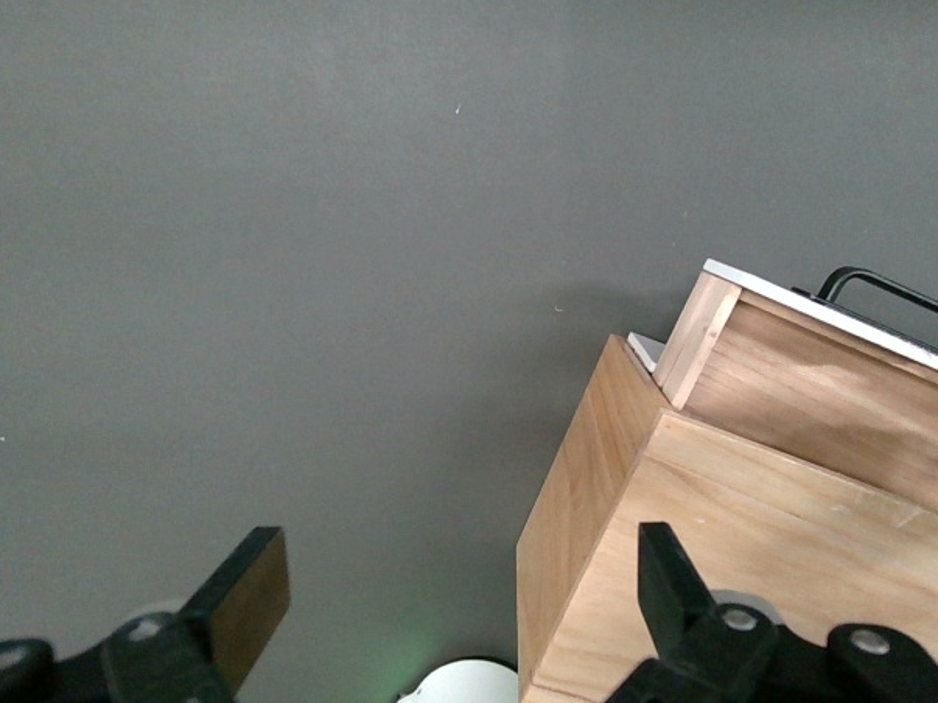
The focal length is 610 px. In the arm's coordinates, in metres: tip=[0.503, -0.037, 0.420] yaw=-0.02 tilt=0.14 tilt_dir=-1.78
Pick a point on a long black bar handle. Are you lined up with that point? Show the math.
Long black bar handle: at (837, 279)
Going straight down, the gripper lands at: (503, 300)
Offset right in the picture ≈ 0.235 m
Offset up in the picture ≈ 0.040 m
Picture right, in the arm's axes = (cos(yaw), sin(yaw)) = (cos(-0.02), sin(-0.02)) = (1.000, -0.020)
Picture up, in the arm's axes = (-sin(yaw), cos(yaw)) = (0.020, 1.000)
Move = offset right × picture right + offset up × picture up = 0.235 × (1.000, -0.020) + 0.040 × (0.020, 1.000) = (0.236, 0.035) m
Target = tip + move = (0.503, -0.037) + (0.236, 0.035) = (0.739, -0.002) m
Distance to move = √(0.236² + 0.035²) = 0.239 m
Lined up (within 0.02 m)? 0.239 ≥ 0.02, so no
